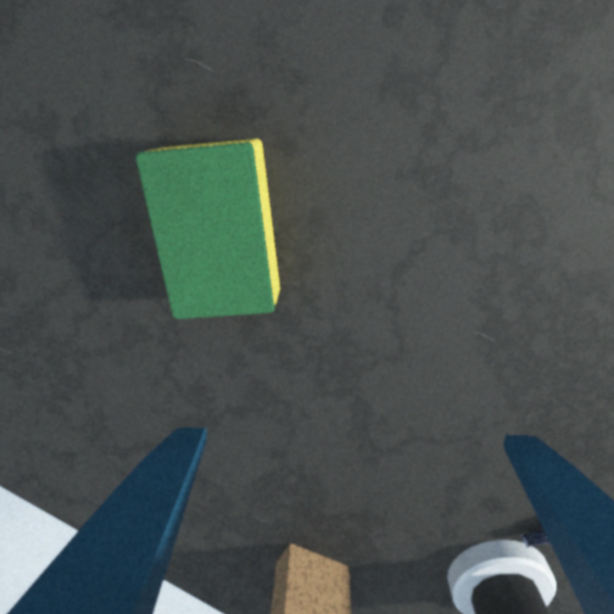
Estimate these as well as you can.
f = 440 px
the box near column 310, row 606 depth (from camera)	360 mm.
estimated depth of the sponge near column 212, row 227	251 mm.
closer: the surface at column 174, row 12 or the surface at column 171, row 321	The surface at column 174, row 12.
real distance the surface at column 174, row 12 to the box near column 310, row 606	427 mm.
the surface at column 361, row 586 distance from lens	423 mm.
deeper object, the surface at column 500, row 62 vs the surface at column 369, row 411	The surface at column 369, row 411.
nearest to cam (the surface at column 193, row 11|the surface at column 232, row 480)	The surface at column 193, row 11.
